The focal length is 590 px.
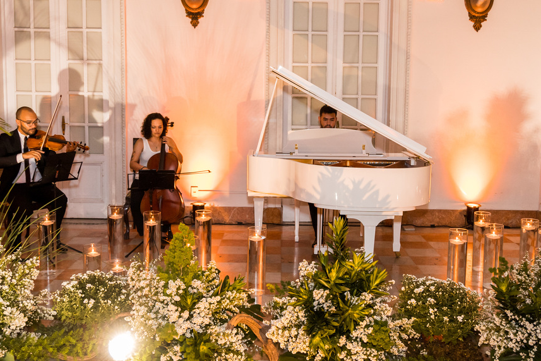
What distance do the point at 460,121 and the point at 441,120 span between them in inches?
8.6

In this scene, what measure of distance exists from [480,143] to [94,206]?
14.7ft

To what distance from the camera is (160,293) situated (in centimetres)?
321

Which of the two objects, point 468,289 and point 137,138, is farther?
point 137,138

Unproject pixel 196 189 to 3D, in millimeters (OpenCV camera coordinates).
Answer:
(-773, 88, 6124)

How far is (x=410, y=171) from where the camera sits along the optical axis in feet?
14.9

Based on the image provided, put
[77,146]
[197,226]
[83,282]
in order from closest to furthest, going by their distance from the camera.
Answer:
[83,282] < [197,226] < [77,146]

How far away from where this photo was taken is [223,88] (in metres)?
6.53

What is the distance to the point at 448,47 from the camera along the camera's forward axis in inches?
253

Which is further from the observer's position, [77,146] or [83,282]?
[77,146]

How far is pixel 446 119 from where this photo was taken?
21.5 ft

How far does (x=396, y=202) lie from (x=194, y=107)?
2906mm

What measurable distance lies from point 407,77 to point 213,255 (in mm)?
2945

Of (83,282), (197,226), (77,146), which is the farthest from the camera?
(77,146)

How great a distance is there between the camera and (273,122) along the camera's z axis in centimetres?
663

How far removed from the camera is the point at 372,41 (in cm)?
660

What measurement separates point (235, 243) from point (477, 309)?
2928mm

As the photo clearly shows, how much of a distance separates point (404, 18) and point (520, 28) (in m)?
1.29

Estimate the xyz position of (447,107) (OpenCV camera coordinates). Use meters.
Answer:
(1.99, -0.82, 6.53)

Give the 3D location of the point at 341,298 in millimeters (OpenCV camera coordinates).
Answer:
(382, 625, 3151)

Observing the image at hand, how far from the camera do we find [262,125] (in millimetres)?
6560

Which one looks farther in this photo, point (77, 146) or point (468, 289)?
point (77, 146)

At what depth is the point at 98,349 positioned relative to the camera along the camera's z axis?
333cm
